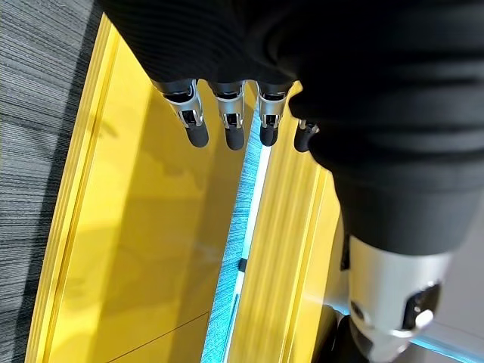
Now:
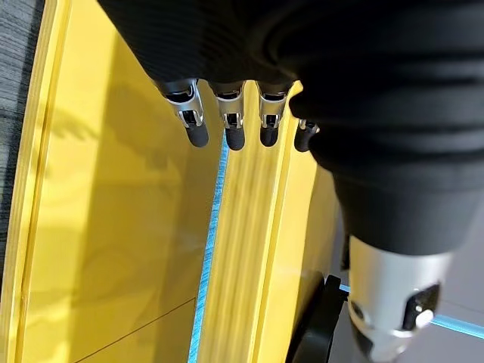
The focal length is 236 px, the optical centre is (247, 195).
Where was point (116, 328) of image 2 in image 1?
[136, 336]
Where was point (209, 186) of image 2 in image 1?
[229, 201]
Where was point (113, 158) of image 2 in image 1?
[145, 173]
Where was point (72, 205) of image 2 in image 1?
[107, 215]
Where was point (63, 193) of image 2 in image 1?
[100, 205]
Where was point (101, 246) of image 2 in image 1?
[129, 255]
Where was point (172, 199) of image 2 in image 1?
[194, 212]
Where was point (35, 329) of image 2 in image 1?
[64, 331]
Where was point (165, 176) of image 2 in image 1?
[189, 191]
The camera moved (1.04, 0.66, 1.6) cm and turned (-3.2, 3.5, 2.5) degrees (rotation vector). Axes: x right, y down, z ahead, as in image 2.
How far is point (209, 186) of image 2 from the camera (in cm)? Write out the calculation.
In image 1: (229, 201)
Lens distortion: small
Corrected for the turn = (229, 201) rotated by (3.2, -3.5, -2.5) degrees = (214, 189)
Disparity in x = 214 − 209 = 5 px, too small to triangulate
Estimated depth ≈ 60.0 cm
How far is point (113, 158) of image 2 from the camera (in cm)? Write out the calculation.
In image 1: (145, 173)
Lens distortion: small
Corrected for the turn = (145, 173) rotated by (3.2, -3.5, -2.5) degrees = (125, 164)
Disparity in x = 125 − 113 = 12 px
Pixels from centre = 125 − 247 = -122 px
Depth = (focal length × move right − pixels from centre × move ahead) / disparity = (236 × 1.04 − (-122) × 1.6) / 12 = (245.44 − (-195.2)) / 12 = 440.64 / 12 = 36.7 cm
